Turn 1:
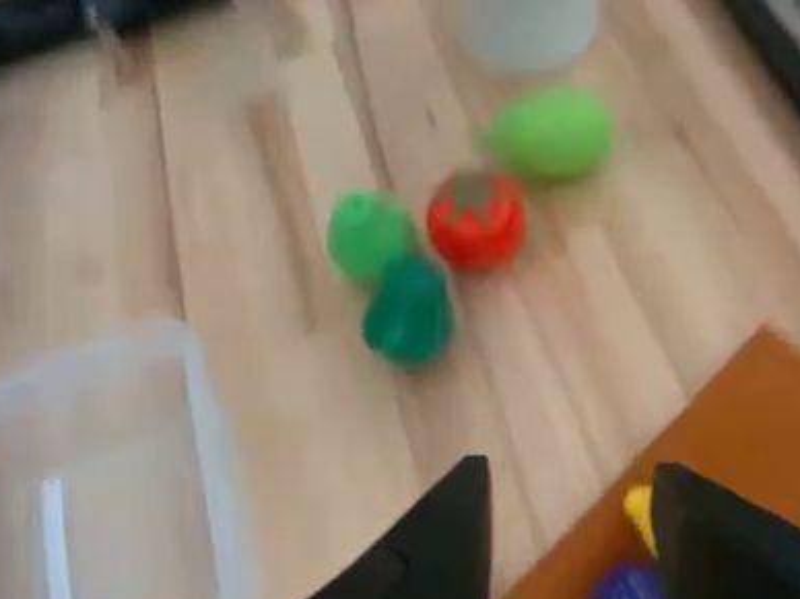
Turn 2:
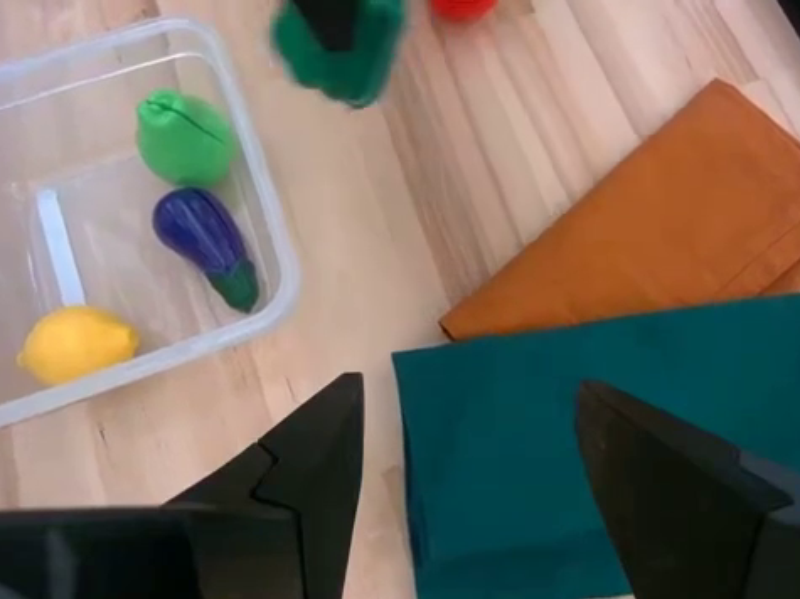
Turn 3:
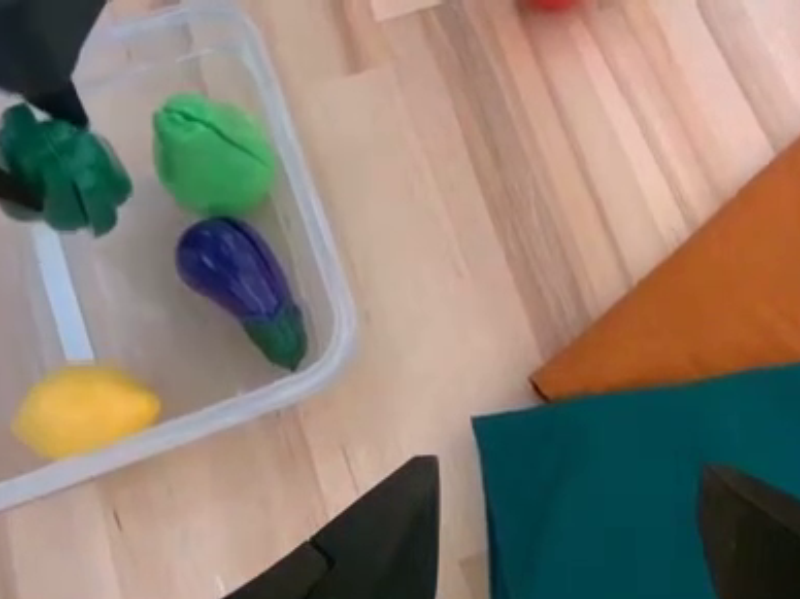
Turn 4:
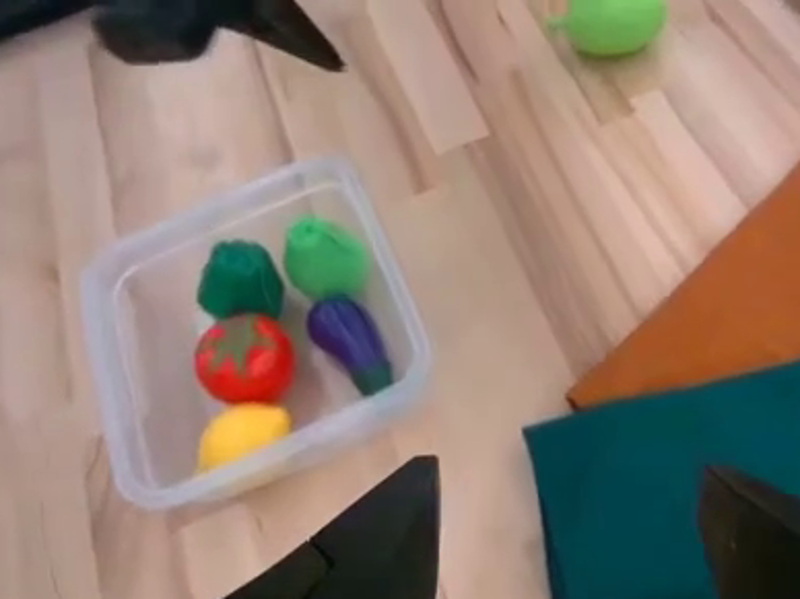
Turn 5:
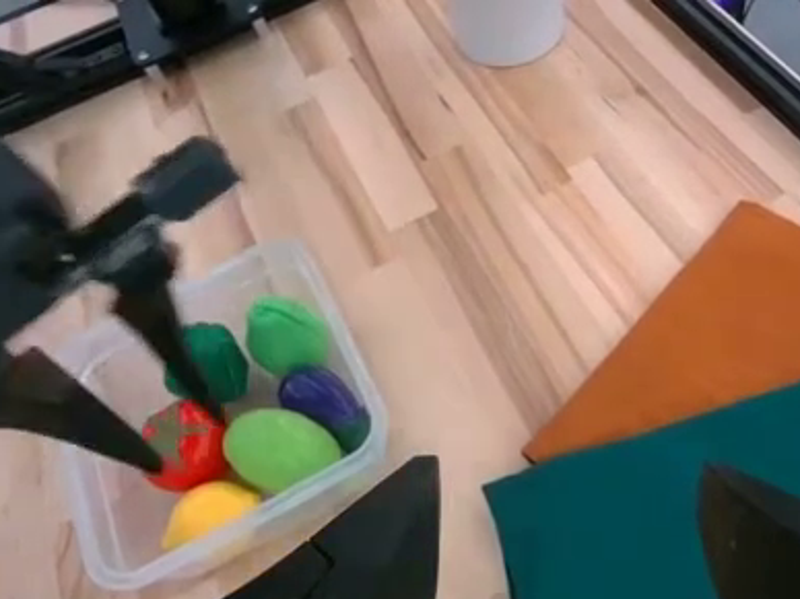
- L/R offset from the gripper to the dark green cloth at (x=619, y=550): 5.1 cm to the right
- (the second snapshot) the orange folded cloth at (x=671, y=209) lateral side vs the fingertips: Right
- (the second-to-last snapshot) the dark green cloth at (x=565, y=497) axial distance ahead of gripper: 20.3 cm
